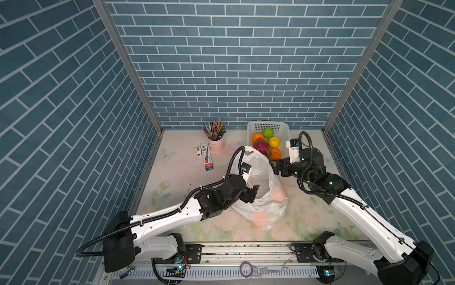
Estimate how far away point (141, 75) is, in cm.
95.8
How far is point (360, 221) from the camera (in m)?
0.459
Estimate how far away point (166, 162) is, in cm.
107.0
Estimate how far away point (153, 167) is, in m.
1.046
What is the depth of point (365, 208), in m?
0.459
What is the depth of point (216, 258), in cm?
74.5
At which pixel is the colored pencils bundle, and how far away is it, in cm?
(214, 130), 105.5 cm
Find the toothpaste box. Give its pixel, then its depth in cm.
(206, 154), 107.9 cm
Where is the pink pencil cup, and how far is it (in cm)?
(217, 146), 105.0 cm
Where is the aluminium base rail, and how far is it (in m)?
(267, 264), 0.729 m
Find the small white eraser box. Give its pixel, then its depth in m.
(198, 152), 1.080 m
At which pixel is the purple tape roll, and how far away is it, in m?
(243, 263), 0.739 m
